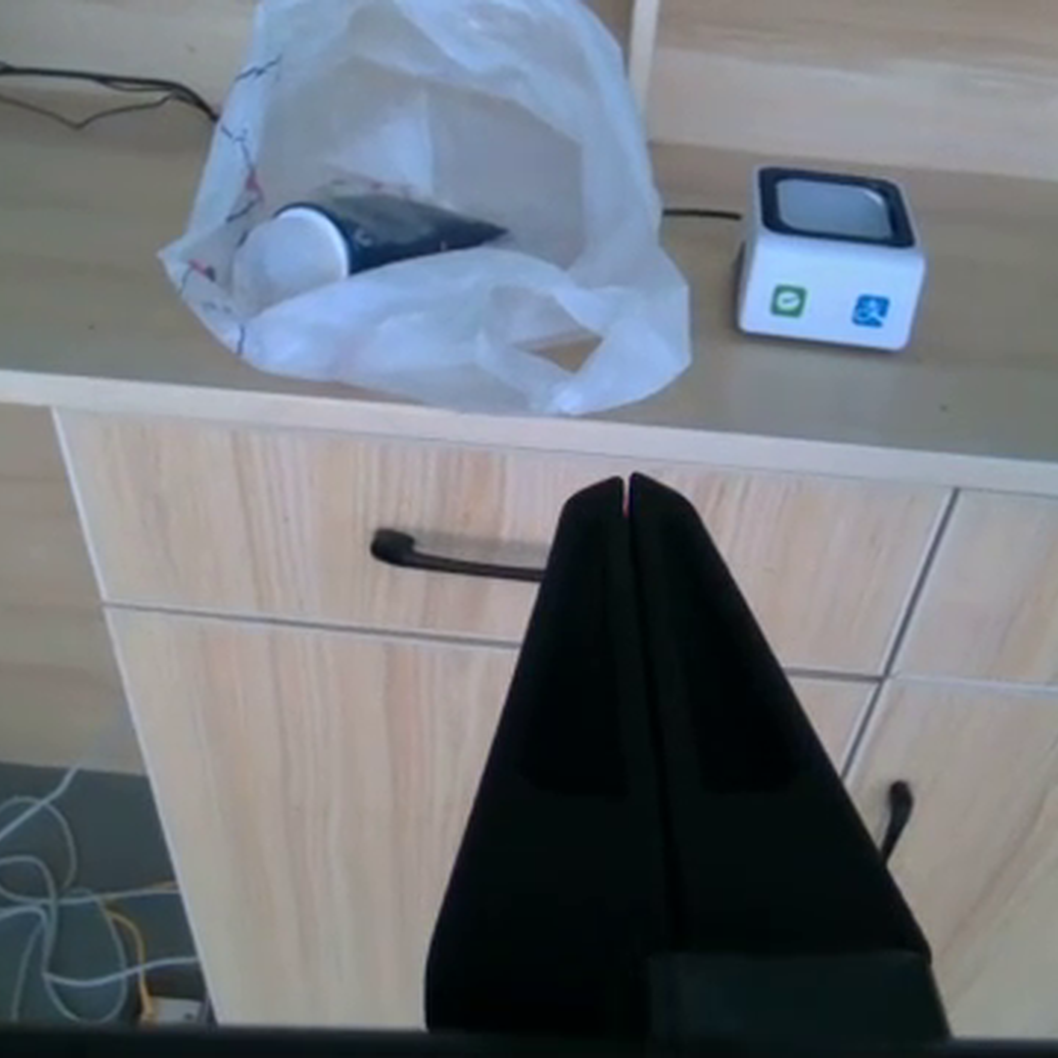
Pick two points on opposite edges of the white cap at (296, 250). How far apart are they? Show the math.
True size ≈ 5.6 cm
Edge pixels: (235, 272), (338, 236)
Size in the image = √((338 - 235)² + (272 - 236)²) = 109 px
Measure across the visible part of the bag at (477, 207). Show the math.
True size ≈ 24.3 cm
Edge pixels: (195, 207), (659, 207)
Size in the image = 659 - 195 = 464 px
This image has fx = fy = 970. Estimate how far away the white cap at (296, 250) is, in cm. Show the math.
Depth = focal length × true size / size in the image = 970 × 5.6 / 109 = 49.8 cm
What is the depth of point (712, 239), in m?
0.66
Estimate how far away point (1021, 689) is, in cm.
56.5
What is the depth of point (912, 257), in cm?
52.3
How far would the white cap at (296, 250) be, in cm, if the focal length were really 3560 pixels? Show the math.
Depth = focal length × true size / size in the image = 3560 × 5.6 / 109 = 182.9 cm
